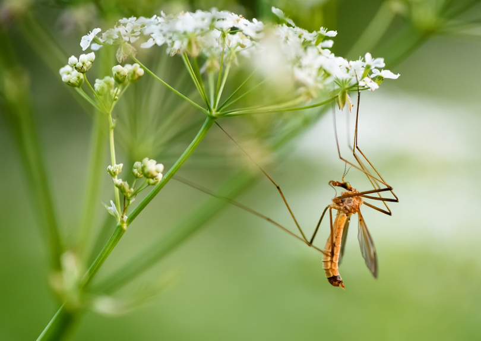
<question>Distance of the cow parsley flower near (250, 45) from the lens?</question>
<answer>It's 9.3 cm away.</answer>
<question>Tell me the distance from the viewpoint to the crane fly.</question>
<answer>12.7 cm.</answer>
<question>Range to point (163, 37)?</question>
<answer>It's roughly 8.8 cm from the lens.</answer>
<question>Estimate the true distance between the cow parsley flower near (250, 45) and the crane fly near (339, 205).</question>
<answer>Close to 4.7 cm.</answer>
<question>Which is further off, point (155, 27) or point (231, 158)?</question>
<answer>Point (231, 158) is further away.</answer>
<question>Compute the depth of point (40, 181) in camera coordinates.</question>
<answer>11.0 cm or so.</answer>
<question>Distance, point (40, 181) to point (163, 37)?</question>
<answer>3.9 cm</answer>
